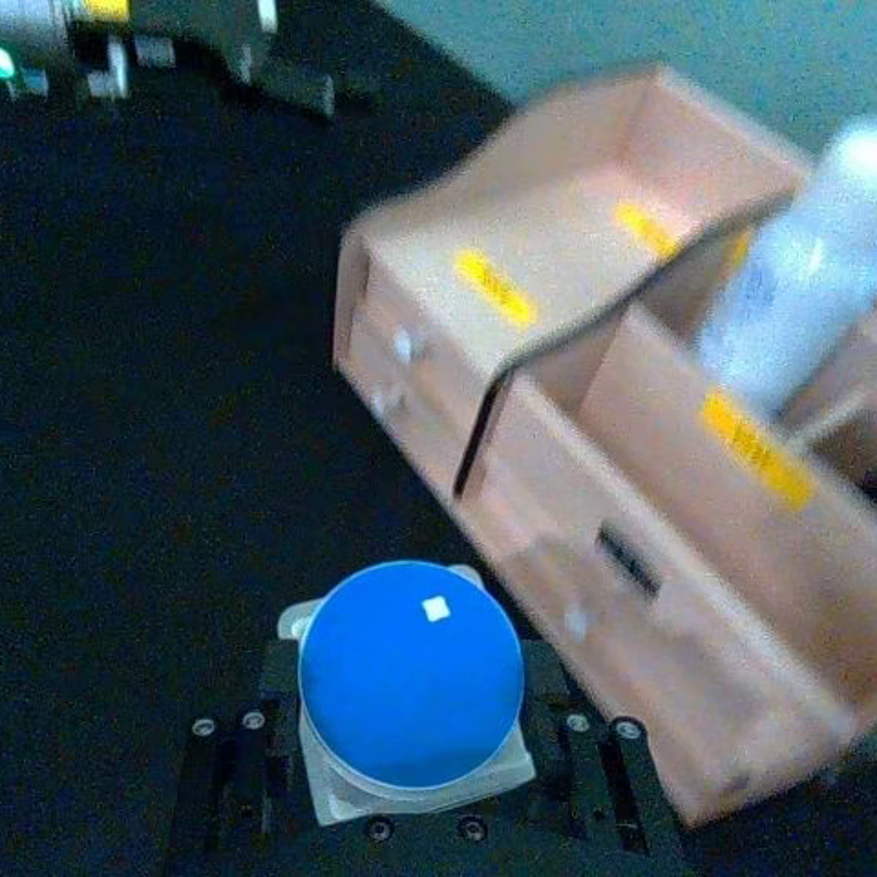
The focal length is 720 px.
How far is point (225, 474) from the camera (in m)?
0.35
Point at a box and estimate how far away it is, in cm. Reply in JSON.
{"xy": [591, 464], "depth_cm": 25.9}
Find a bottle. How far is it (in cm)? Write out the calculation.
Pixel: (813, 273)
Edge pixels: (775, 218), (876, 298)
Span in pixels = sqrt((876 - 775)**2 + (298 - 218)**2) = 129 px
True span ~ 4.3 cm
Depth = focal length * true span / span in pixels = 720 * 4.3 / 129 = 24.0 cm
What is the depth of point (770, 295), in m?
0.25
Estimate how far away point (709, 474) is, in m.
0.29
